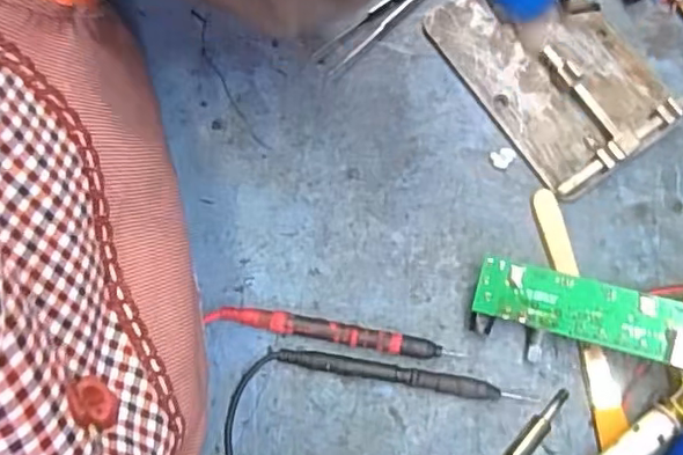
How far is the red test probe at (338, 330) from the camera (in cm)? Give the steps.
Edge pixels: (211, 310), (443, 353)
Real size ≈ 10.9 cm
Size in pixels = √((443 − 211)² + (353 − 310)²) = 236 px
Focal length ≈ 700 px
Distance = focal length × real size ÷ size in pixels = 700 × 10.9 ÷ 236 = 32.3 cm
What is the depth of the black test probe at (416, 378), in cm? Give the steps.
Edge pixels: (274, 351), (526, 398)
Real size ≈ 11.7 cm
Size in pixels = √((526 − 274)² + (398 − 351)²) = 256 px
Distance = focal length × real size ÷ size in pixels = 700 × 11.7 ÷ 256 = 32.0 cm
